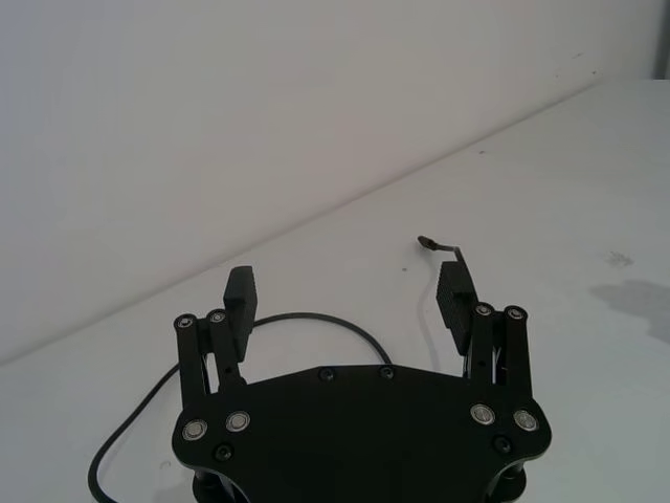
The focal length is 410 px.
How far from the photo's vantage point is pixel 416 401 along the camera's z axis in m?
0.104

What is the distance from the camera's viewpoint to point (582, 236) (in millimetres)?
385

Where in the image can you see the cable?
(314, 316)

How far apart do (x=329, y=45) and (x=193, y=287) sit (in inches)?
12.29

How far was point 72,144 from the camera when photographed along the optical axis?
38.3 centimetres

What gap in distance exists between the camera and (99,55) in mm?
358

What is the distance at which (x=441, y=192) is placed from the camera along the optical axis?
1.722ft

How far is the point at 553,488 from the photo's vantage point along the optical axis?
219 mm

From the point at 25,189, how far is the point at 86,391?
0.198m

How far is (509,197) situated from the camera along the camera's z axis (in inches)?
18.64

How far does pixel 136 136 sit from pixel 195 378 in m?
0.356

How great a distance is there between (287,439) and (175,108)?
39.4 centimetres

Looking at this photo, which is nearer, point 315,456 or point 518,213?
point 315,456

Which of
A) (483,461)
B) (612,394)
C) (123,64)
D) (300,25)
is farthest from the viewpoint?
(300,25)

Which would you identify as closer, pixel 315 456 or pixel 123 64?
pixel 315 456

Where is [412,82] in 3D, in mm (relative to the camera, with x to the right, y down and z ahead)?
(97, -218, 516)

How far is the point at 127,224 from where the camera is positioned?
445mm

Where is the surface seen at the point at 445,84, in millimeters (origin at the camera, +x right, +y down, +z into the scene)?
(145, -227, 542)
